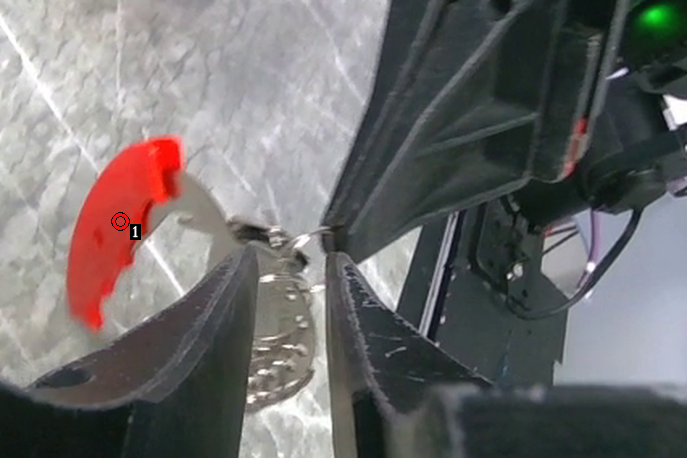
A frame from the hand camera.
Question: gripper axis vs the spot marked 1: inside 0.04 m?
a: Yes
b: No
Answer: b

